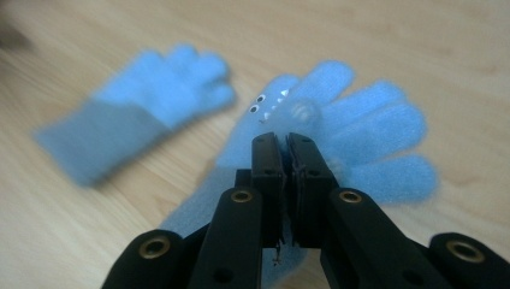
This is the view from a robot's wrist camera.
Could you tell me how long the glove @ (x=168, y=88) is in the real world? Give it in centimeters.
13.0 cm
